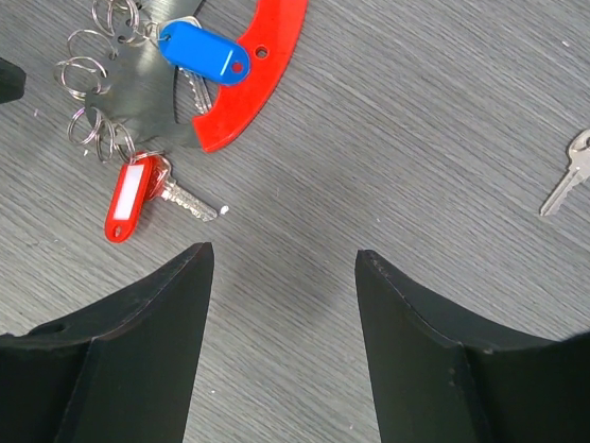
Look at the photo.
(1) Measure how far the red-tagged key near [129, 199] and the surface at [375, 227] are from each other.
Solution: about 12.8 cm
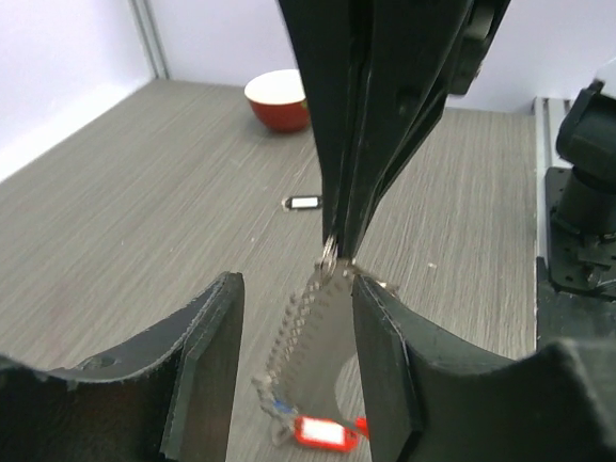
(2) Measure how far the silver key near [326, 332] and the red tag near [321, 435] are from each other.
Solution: about 13.1 cm
